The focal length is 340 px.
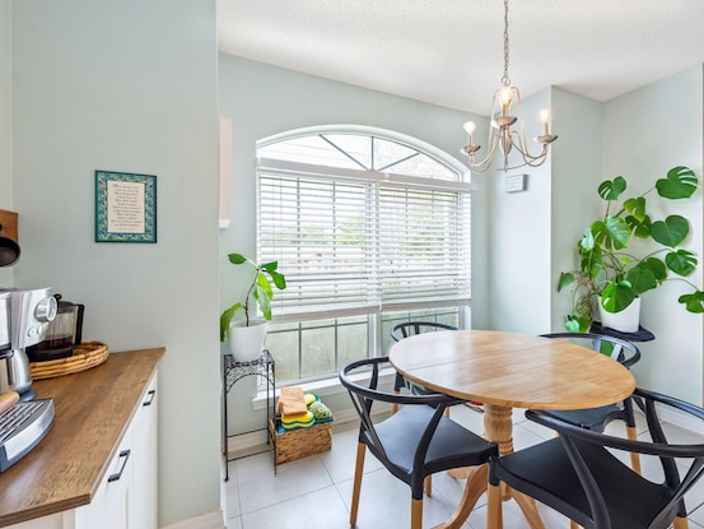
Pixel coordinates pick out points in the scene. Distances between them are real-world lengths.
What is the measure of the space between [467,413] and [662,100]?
2961 mm

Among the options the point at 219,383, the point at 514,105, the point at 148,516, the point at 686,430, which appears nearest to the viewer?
the point at 148,516

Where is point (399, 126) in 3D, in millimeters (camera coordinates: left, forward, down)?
(-421, 2970, -1199)

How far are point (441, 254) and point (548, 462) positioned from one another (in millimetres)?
2108

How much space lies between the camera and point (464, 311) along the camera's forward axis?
3.36 metres

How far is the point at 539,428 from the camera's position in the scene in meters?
2.49

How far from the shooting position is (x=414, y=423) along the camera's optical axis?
1613mm

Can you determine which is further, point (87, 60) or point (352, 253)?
point (352, 253)

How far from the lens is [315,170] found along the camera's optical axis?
2606 mm

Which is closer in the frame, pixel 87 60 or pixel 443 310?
pixel 87 60

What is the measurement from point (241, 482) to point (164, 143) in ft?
6.24

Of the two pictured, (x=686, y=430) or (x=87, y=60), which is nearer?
(x=87, y=60)

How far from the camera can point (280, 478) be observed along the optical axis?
2.10m

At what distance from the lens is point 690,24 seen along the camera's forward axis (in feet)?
6.41

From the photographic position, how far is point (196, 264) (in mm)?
1666

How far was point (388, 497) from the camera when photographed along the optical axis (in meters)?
1.89

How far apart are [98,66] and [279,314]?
5.41 feet

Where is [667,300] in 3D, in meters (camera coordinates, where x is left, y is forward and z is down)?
(-2.50, 2.56, 0.28)

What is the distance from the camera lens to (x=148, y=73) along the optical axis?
1.58 metres

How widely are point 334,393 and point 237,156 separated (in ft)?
6.23

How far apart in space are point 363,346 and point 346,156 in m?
1.61

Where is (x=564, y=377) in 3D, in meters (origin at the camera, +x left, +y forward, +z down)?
(-0.88, 1.37, 0.47)

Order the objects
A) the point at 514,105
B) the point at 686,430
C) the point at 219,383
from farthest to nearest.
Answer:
the point at 514,105
the point at 686,430
the point at 219,383
